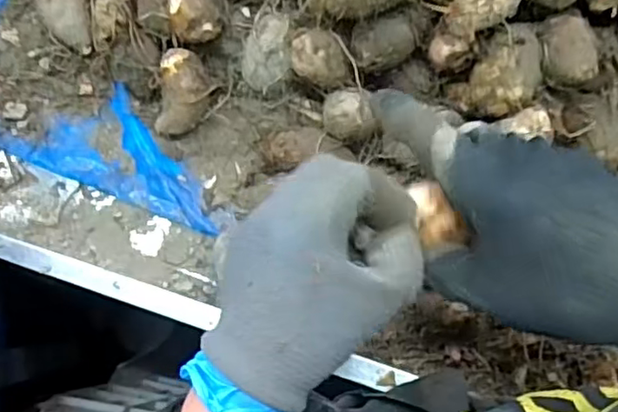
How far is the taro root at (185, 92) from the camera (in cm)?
50.8
